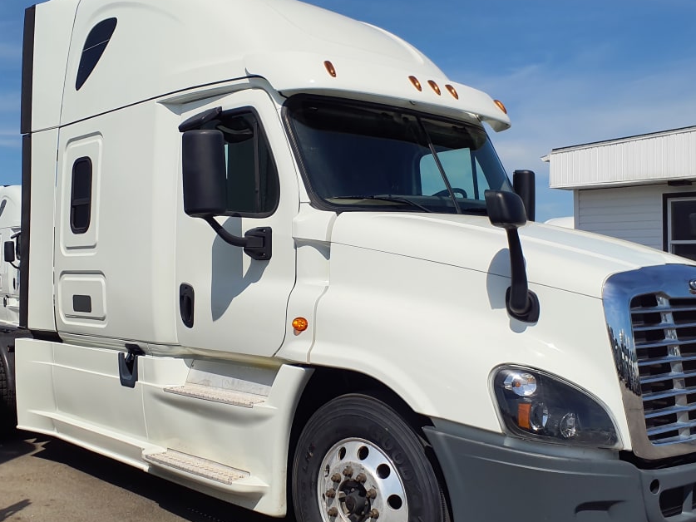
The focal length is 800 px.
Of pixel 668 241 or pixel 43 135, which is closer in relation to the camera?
pixel 43 135

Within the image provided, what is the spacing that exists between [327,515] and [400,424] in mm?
707

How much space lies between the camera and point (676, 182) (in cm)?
1254

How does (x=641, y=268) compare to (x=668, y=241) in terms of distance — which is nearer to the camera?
(x=641, y=268)

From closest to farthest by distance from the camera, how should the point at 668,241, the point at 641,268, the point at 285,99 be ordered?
1. the point at 641,268
2. the point at 285,99
3. the point at 668,241

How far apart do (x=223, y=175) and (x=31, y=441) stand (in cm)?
453

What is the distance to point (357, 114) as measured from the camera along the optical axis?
4.62 meters

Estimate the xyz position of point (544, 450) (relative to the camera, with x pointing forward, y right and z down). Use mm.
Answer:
(3335, 809, 782)

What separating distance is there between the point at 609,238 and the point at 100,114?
3.59m

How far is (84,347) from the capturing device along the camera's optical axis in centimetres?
593

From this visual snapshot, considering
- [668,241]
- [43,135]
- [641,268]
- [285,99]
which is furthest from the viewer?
[668,241]

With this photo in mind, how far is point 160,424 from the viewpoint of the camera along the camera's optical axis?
5081 millimetres

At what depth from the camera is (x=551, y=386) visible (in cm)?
336

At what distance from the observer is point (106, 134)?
222 inches

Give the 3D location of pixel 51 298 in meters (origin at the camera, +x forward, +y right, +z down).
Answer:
(6.22, -2.29, 0.29)

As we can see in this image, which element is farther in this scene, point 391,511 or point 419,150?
point 419,150

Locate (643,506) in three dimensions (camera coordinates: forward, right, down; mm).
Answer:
(3354, 1222, 1016)

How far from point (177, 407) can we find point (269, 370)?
2.57 feet

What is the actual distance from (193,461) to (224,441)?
0.28 m

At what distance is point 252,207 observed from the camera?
14.9 ft

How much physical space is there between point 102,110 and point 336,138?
6.95 feet

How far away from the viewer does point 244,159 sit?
181 inches

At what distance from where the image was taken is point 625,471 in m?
3.32
